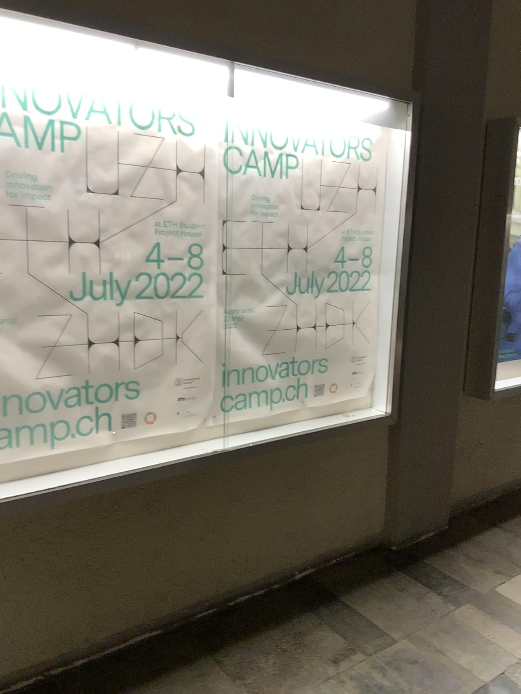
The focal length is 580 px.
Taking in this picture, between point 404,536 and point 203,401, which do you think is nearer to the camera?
point 203,401

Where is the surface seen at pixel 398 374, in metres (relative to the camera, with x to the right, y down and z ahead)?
(0.69, 0.17, 2.87)

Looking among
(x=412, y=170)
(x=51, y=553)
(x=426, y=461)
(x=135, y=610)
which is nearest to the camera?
(x=51, y=553)

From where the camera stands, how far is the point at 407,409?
295 centimetres

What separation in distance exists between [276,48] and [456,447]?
2.36 metres

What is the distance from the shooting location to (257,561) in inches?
102

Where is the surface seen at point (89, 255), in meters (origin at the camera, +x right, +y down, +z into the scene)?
(-0.56, -0.28, 1.91)

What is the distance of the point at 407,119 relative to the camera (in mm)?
2508

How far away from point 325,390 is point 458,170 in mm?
1303

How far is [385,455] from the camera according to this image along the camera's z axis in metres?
2.97

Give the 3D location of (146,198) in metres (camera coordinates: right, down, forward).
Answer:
(-0.39, -0.49, 1.99)

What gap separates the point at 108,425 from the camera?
2.05m

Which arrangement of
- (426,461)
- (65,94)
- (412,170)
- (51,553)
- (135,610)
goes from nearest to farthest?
(65,94), (51,553), (135,610), (412,170), (426,461)

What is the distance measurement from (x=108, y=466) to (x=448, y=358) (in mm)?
1811

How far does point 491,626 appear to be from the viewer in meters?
2.41

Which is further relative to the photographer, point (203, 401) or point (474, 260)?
point (474, 260)

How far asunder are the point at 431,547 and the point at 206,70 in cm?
251

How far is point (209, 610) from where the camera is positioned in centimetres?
245

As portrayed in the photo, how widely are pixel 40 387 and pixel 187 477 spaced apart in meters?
0.72

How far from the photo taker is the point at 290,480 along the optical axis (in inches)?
104

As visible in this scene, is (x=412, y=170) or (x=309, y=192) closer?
(x=309, y=192)

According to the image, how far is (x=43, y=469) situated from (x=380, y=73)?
2.13 metres

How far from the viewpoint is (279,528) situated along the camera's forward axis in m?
2.63
